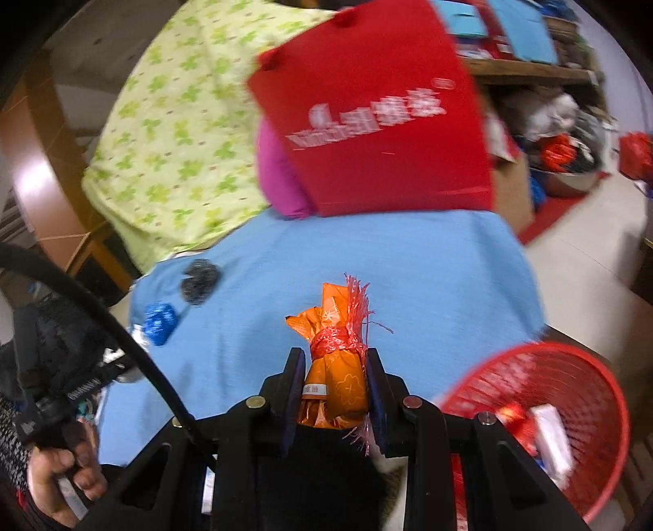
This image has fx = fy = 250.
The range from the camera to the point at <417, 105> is 232 millimetres.
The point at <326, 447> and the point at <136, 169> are 1355 millimetres apart.
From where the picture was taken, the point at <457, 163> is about 275 millimetres away.
